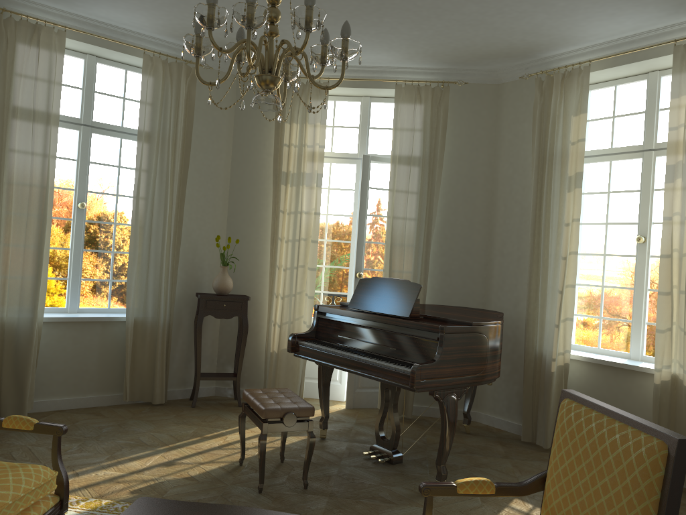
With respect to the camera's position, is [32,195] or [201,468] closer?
[201,468]

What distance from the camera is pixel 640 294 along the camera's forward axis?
518 cm

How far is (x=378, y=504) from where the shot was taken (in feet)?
12.5

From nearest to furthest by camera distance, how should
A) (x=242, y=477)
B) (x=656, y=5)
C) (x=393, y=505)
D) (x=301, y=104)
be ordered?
(x=393, y=505) → (x=242, y=477) → (x=656, y=5) → (x=301, y=104)

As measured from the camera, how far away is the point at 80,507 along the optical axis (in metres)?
3.46

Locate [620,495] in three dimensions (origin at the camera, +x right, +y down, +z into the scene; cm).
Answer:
(87, 75, 187)

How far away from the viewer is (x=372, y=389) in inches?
251

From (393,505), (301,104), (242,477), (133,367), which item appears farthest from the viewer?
(301,104)

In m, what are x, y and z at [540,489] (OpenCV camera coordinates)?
(0.78, 0.92, 2.35)

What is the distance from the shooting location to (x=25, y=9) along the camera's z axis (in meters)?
5.16

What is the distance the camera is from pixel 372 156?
6.34 m

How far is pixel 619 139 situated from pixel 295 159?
3120mm

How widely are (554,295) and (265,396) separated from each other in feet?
8.94

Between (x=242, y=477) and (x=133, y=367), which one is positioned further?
(x=133, y=367)

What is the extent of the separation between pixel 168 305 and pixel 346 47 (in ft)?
13.8

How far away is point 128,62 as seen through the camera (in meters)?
6.01

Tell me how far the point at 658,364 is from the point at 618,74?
260 centimetres

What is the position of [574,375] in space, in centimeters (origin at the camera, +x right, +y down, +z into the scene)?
(207, 105, 532)

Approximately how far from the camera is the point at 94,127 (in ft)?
19.4

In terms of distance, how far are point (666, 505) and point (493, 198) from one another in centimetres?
464

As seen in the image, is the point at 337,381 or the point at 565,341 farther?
the point at 337,381

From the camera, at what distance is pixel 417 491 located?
13.4 feet

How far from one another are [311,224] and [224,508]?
4.06 metres
